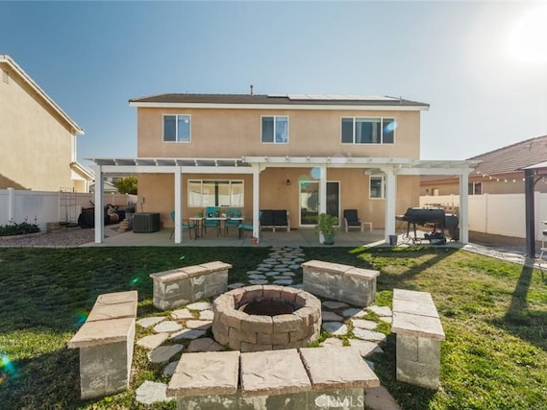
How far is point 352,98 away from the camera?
14.0 meters

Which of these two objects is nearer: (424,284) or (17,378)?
(17,378)

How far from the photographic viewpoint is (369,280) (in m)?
4.16

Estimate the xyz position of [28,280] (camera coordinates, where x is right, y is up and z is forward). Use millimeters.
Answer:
(-4769, -1475, 5382)

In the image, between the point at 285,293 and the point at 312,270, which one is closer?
the point at 285,293

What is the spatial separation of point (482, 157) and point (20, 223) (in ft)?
92.3

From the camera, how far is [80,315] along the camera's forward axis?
381 cm

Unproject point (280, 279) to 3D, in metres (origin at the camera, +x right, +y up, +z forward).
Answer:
(0.13, -1.48, 5.47)

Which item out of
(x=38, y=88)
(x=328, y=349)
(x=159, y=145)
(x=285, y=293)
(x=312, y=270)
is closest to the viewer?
(x=328, y=349)

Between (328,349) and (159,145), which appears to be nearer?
(328,349)

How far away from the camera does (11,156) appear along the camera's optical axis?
44.0 feet

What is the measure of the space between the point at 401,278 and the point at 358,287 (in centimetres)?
182

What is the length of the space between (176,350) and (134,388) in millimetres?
604

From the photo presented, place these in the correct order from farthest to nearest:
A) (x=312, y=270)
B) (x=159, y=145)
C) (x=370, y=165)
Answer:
1. (x=159, y=145)
2. (x=370, y=165)
3. (x=312, y=270)

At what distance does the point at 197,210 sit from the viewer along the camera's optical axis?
41.9 feet

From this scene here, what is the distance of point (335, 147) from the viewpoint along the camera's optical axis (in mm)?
12641

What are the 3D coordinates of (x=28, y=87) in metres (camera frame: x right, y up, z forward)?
(-13.01, 6.23, 14.67)

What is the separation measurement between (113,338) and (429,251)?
27.9ft

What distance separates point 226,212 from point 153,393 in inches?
401

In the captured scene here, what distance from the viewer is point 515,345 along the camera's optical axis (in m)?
3.07

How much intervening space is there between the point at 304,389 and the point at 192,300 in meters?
2.95

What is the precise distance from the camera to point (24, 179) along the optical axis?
14.3 metres

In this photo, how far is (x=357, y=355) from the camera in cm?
213
